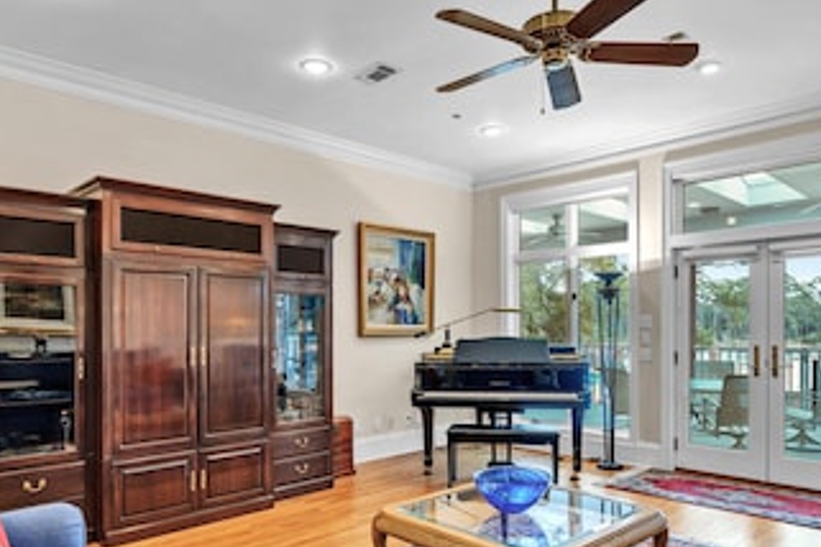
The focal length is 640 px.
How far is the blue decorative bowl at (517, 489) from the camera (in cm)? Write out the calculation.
Edges: (474, 484), (551, 484)
True size ≈ 30.7 cm
Size in pixels = 551 − 474 = 77 px
Distance = focal length × true size ÷ size in pixels = 640 × 30.7 ÷ 77 = 255.2 cm
